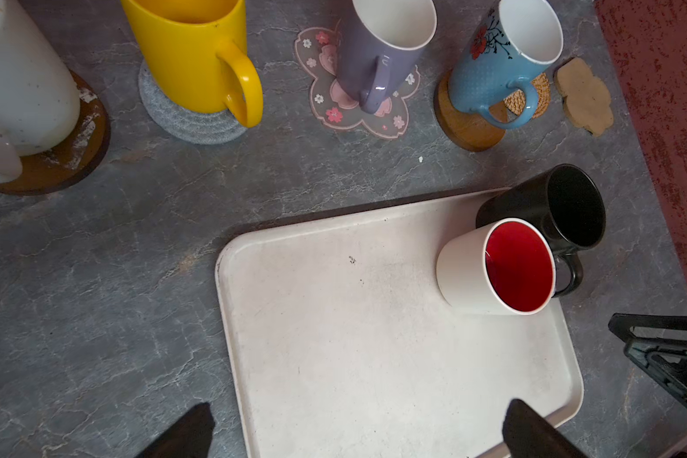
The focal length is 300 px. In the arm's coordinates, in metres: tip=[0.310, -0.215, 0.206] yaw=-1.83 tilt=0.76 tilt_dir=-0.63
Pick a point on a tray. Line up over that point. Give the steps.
Tray: pixel (377, 381)
Where the gripper would land: (290, 355)
Offset right in the image ≈ 0.087 m
Offset up in the image ≈ -0.027 m
Image right, in the arm's axes = (cos(yaw), sin(yaw)) = (cos(-1.83), sin(-1.83)) = (-0.256, -0.967)
Image up, in the arm's axes = (-sin(yaw), cos(yaw)) = (0.967, -0.256)
Move = offset right × image right + offset up × image up = 0.087 × (-0.256, -0.967) + (-0.027) × (0.967, -0.256) = (-0.048, -0.077) m
New position = tip + move = (0.310, -0.215) + (-0.048, -0.077) = (0.262, -0.292) m
Distance to move = √((-0.048)² + (-0.077)²) = 0.091 m
Lined up before the move (within 0.02 m)? 0.091 ≥ 0.02, so no
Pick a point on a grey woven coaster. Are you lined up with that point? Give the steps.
Grey woven coaster: pixel (201, 128)
Where the gripper would land: (290, 355)
Offset right in the image ≈ -0.091 m
Offset up in the image ≈ 0.195 m
Image right, in the arm's axes = (cos(yaw), sin(yaw)) = (cos(-1.83), sin(-1.83)) = (-0.256, -0.967)
Image up, in the arm's axes = (-sin(yaw), cos(yaw)) = (0.967, -0.256)
Move = offset right × image right + offset up × image up = -0.091 × (-0.256, -0.967) + 0.195 × (0.967, -0.256) = (0.212, 0.038) m
New position = tip + move = (0.310, -0.215) + (0.212, 0.038) = (0.522, -0.177) m
Distance to move = √(0.212² + 0.038²) = 0.215 m
Lined up (within 0.02 m)? 0.215 ≥ 0.02, so no
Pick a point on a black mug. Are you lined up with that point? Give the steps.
Black mug: pixel (577, 211)
Where the gripper would land: (290, 355)
Offset right in the image ≈ 0.291 m
Offset up in the image ≈ 0.135 m
Image right, in the arm's axes = (cos(yaw), sin(yaw)) = (cos(-1.83), sin(-1.83)) = (-0.256, -0.967)
Image up, in the arm's axes = (-sin(yaw), cos(yaw)) = (0.967, -0.256)
Move = offset right × image right + offset up × image up = 0.291 × (-0.256, -0.967) + 0.135 × (0.967, -0.256) = (0.056, -0.316) m
New position = tip + move = (0.310, -0.215) + (0.056, -0.316) = (0.366, -0.531) m
Distance to move = √(0.056² + (-0.316)²) = 0.321 m
Lined up (within 0.02 m)? 0.321 ≥ 0.02, so no
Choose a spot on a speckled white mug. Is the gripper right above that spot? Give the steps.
Speckled white mug: pixel (8, 88)
Where the gripper would land: (290, 355)
Offset right in the image ≈ -0.180 m
Offset up in the image ≈ 0.154 m
Image right, in the arm's axes = (cos(yaw), sin(yaw)) = (cos(-1.83), sin(-1.83)) = (-0.256, -0.967)
Image up, in the arm's axes = (-sin(yaw), cos(yaw)) = (0.967, -0.256)
Move = offset right × image right + offset up × image up = -0.180 × (-0.256, -0.967) + 0.154 × (0.967, -0.256) = (0.195, 0.135) m
New position = tip + move = (0.310, -0.215) + (0.195, 0.135) = (0.505, -0.080) m
Distance to move = √(0.195² + 0.135²) = 0.237 m
Lined up (within 0.02 m)? 0.237 ≥ 0.02, so no
